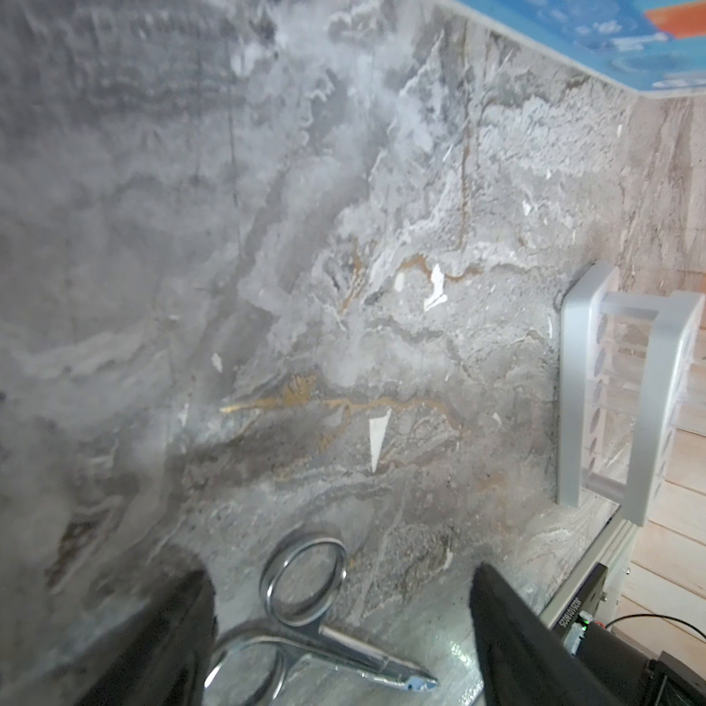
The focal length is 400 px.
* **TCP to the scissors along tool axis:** 1.4 cm
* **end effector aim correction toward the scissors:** 1.3 cm to the left and 3.9 cm down
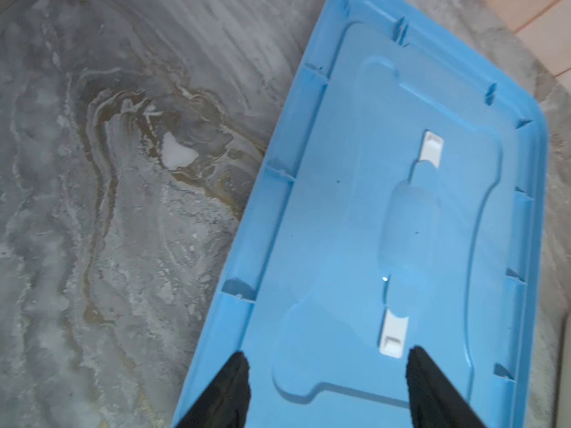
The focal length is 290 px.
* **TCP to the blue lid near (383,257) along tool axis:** 11.0 cm
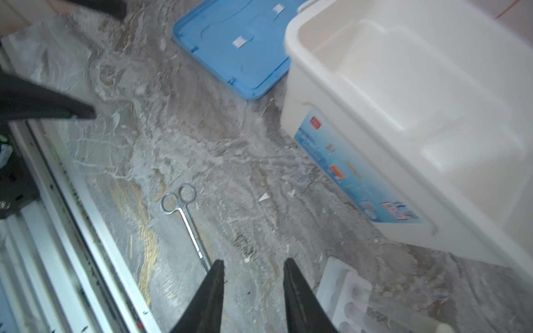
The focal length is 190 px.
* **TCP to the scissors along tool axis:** 17.8 cm
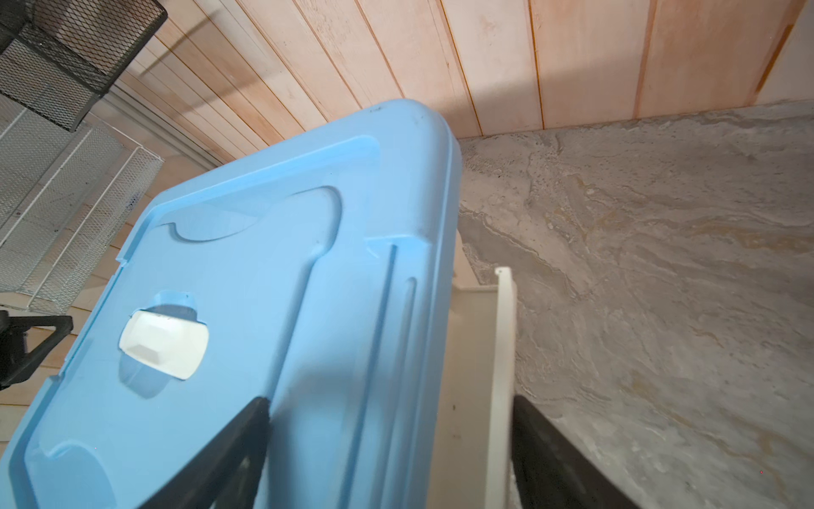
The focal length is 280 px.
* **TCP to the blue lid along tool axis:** 5.1 cm
